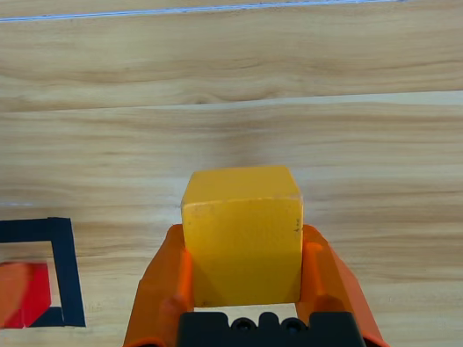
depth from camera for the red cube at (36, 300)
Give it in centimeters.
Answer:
28.4
